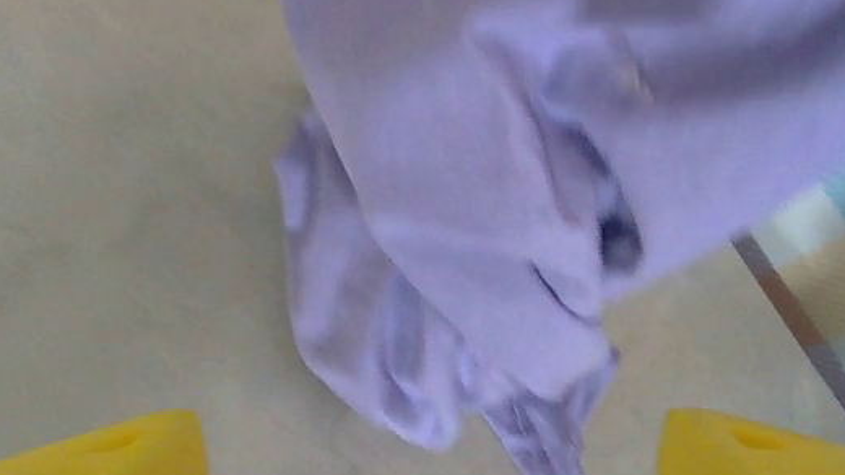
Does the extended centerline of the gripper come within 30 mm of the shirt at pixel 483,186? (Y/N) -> Y
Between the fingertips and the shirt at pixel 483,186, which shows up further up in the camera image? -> The shirt at pixel 483,186.
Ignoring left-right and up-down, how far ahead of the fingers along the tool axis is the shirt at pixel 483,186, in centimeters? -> 9.1 cm forward.
